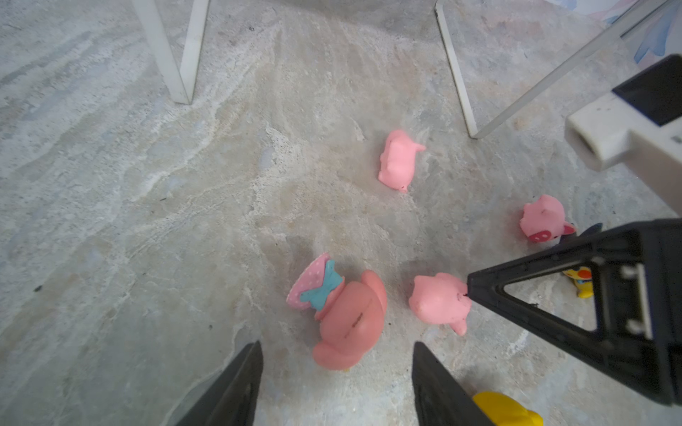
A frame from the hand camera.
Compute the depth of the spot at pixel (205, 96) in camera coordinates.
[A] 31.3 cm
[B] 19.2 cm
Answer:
B
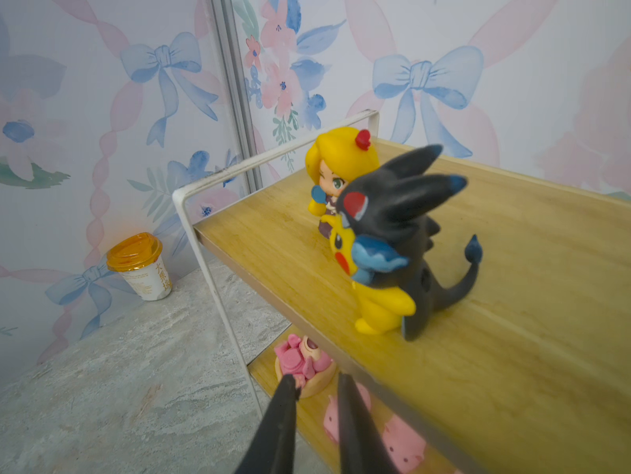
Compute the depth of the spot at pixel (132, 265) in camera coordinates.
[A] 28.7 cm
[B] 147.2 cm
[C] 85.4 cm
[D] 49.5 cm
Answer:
D
